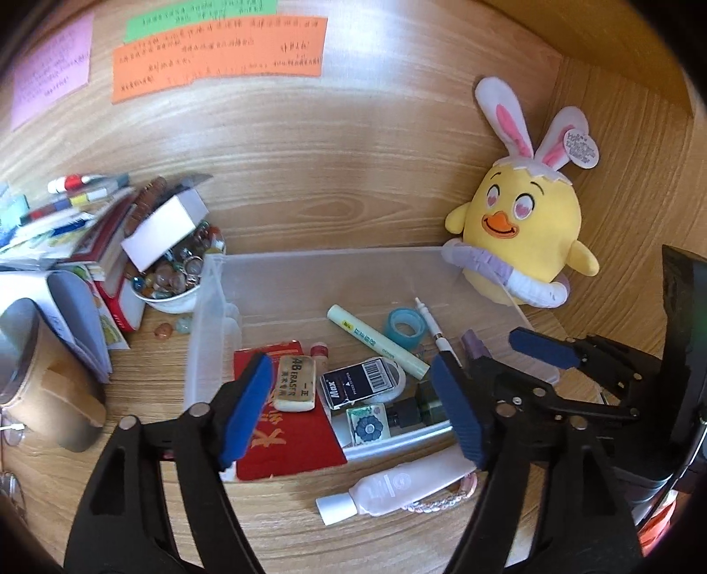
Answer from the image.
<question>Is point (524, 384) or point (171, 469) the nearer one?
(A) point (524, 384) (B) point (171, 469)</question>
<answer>A</answer>
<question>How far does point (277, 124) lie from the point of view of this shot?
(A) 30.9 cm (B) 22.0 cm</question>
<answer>B</answer>
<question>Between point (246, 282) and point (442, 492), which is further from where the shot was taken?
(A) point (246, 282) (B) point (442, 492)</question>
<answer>A</answer>
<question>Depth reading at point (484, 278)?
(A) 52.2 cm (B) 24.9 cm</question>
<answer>B</answer>
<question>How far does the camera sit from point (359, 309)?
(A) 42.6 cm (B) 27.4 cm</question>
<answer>B</answer>
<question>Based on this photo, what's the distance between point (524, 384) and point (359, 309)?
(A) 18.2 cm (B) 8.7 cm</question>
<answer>A</answer>
